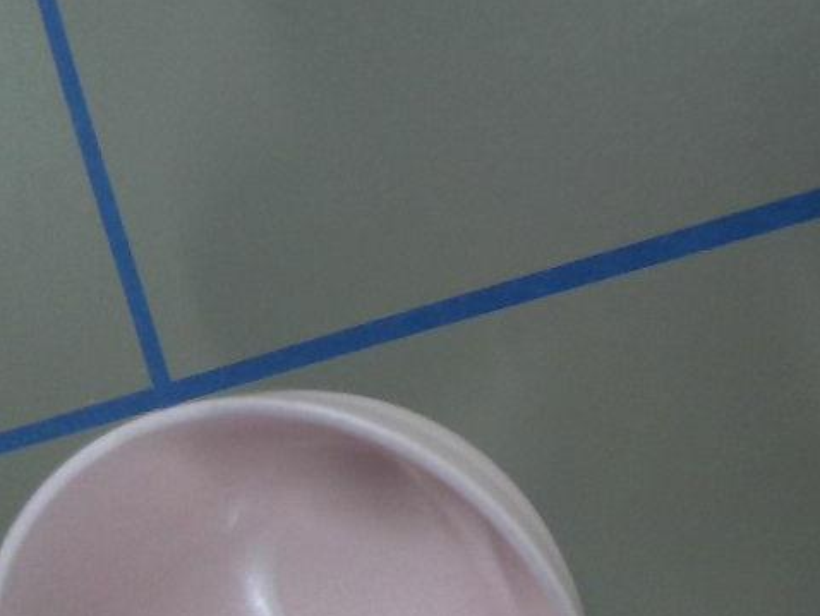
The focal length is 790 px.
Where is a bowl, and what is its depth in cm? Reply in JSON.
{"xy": [289, 536], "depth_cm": 20.4}
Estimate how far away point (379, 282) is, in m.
0.312
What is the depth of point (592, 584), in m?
0.298
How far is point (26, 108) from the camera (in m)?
0.353
